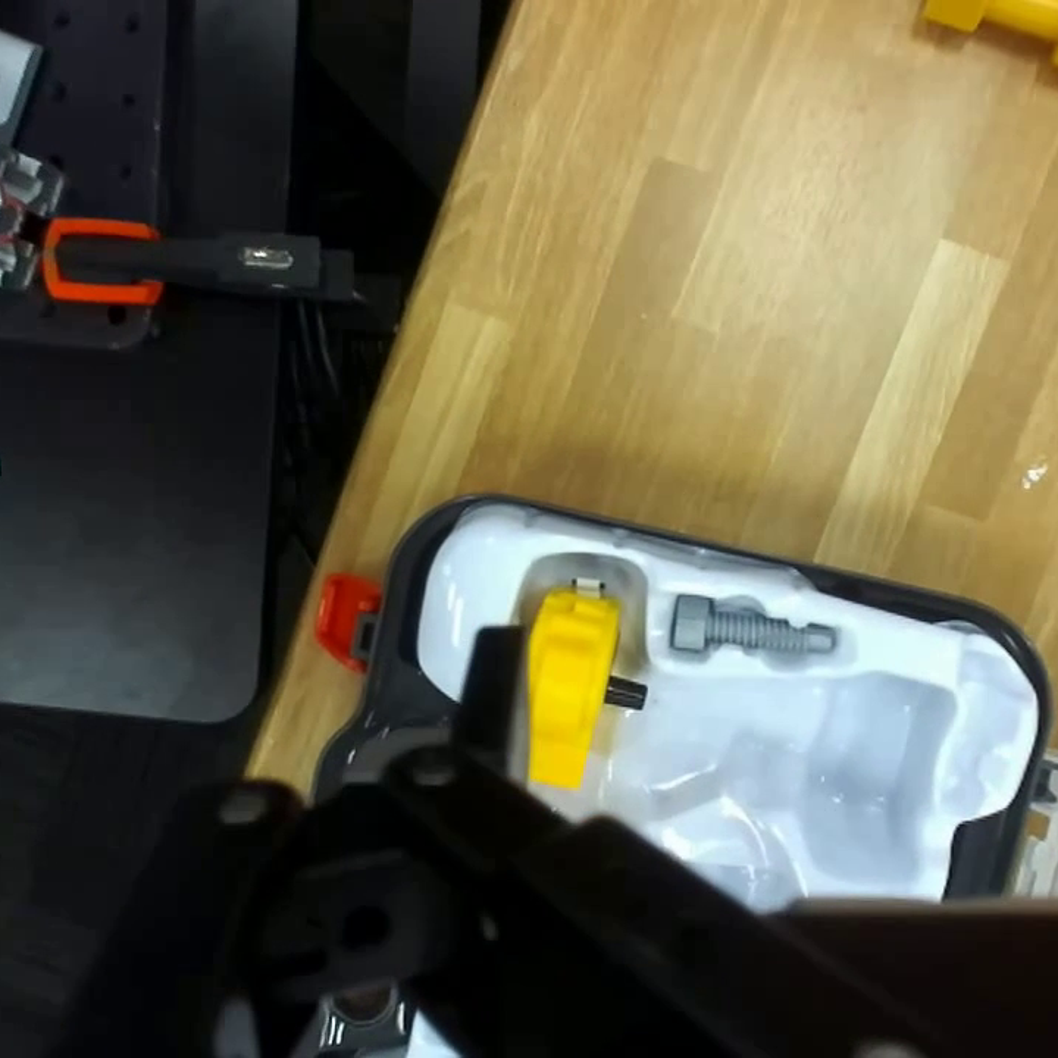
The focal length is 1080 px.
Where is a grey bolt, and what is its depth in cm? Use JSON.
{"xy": [756, 629], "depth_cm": 34.9}
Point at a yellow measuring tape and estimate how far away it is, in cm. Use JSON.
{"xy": [572, 684], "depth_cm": 34.0}
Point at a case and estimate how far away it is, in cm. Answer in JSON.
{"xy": [900, 600], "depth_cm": 35.0}
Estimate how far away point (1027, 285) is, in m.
0.385
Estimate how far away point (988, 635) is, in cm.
34.6
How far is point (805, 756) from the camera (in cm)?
37.6
